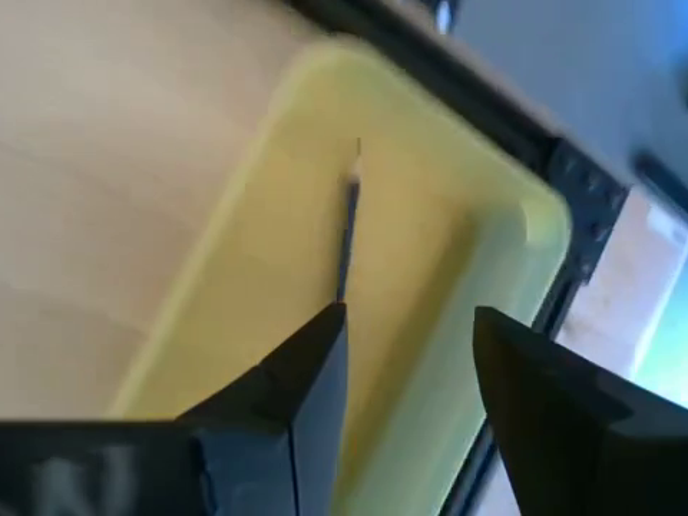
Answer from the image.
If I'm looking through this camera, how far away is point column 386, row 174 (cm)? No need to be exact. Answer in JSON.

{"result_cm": 21}

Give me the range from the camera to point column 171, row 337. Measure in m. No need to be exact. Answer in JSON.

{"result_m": 0.19}

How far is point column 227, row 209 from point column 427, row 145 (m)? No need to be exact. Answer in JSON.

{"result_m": 0.09}

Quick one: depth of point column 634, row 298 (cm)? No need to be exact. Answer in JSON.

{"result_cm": 30}

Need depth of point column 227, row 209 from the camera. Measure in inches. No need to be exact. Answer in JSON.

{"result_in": 8}

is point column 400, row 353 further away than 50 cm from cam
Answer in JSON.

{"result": false}

